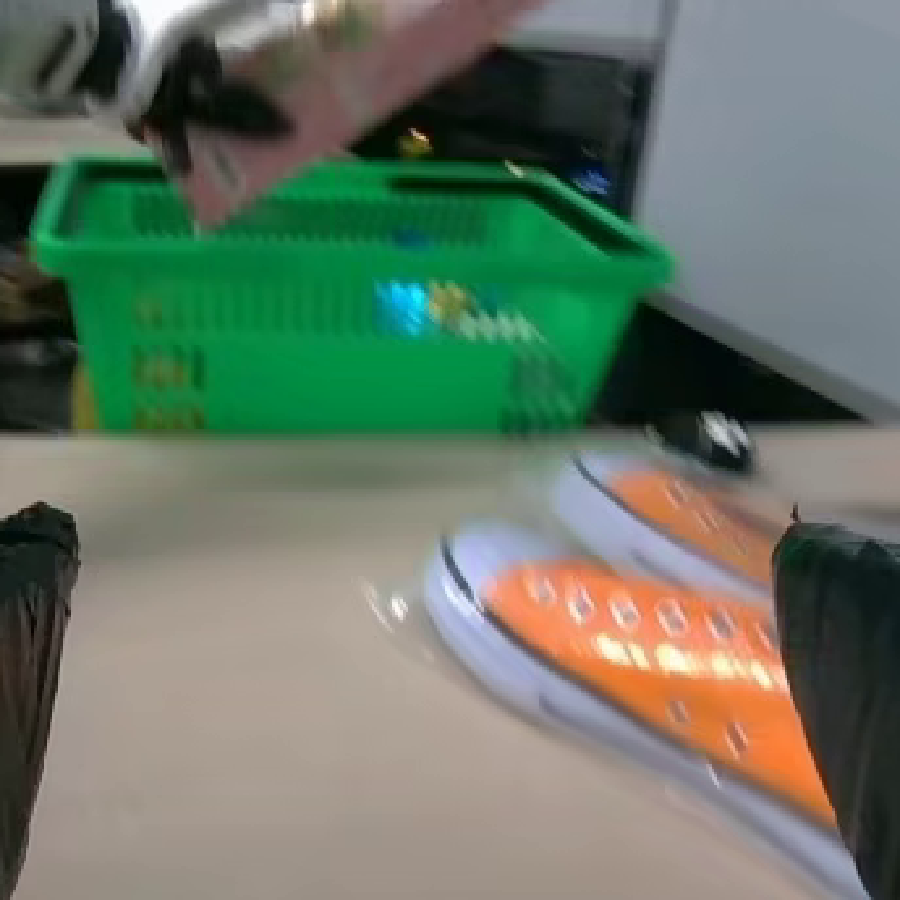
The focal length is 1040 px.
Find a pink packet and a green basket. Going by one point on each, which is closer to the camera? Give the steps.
Pink packet: at (430, 1), depth ≈ 47.8 cm
Green basket: at (192, 325), depth ≈ 63.0 cm
Depths: 47.8 < 63.0
Closer to the camera: pink packet
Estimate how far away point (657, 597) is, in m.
0.388
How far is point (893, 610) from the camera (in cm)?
8.0
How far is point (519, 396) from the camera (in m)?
0.694
